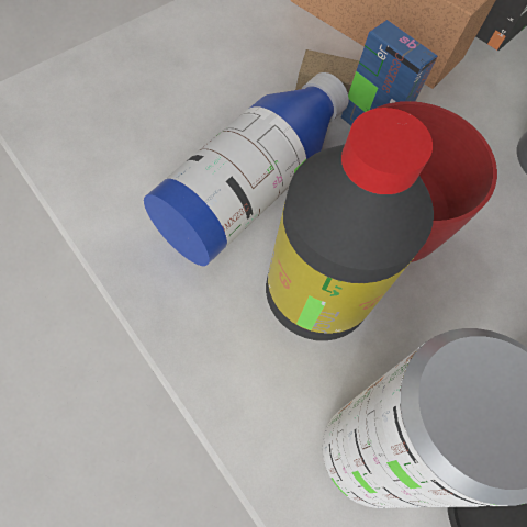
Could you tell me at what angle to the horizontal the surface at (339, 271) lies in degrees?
90
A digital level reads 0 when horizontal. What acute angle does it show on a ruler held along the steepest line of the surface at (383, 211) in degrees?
56
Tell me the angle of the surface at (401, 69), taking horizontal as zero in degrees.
90
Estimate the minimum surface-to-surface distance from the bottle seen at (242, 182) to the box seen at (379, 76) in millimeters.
10
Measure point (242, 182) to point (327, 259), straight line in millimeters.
92
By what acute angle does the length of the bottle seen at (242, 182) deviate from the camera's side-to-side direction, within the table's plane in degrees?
49
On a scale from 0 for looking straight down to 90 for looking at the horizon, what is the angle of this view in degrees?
26
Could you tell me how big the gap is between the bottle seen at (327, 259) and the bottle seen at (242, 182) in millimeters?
21
